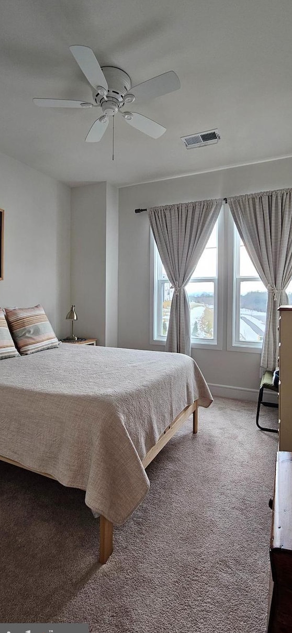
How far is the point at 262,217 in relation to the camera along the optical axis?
3588mm

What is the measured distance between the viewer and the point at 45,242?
4.06 meters

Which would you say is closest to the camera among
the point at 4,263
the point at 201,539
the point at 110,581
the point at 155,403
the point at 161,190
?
the point at 110,581

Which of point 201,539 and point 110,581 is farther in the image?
point 201,539

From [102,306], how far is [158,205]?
1575 mm

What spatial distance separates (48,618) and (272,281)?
3.31 meters

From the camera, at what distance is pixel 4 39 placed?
1.85 meters

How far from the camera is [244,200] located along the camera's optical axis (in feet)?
12.1

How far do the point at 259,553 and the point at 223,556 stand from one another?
7.0 inches

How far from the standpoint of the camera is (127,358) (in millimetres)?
2804

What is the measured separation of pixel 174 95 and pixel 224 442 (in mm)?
2839

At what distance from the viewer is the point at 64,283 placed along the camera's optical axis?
176 inches

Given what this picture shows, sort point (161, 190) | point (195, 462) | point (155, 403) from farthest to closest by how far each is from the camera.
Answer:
point (161, 190)
point (195, 462)
point (155, 403)

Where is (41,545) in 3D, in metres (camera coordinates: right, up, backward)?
(-0.51, -1.12, -1.62)

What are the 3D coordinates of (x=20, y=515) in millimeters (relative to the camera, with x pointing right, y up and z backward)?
(-700, -1106, -1833)

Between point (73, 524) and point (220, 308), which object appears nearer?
point (73, 524)

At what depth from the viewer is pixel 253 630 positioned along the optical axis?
1.26 meters

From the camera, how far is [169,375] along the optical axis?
234 centimetres

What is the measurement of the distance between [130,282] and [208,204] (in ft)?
4.88

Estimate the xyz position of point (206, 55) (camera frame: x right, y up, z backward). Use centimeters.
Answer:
(39, 169, -199)

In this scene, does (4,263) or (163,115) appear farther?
(4,263)

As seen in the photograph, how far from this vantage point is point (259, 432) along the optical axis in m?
3.04

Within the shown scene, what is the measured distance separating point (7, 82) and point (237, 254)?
2885mm
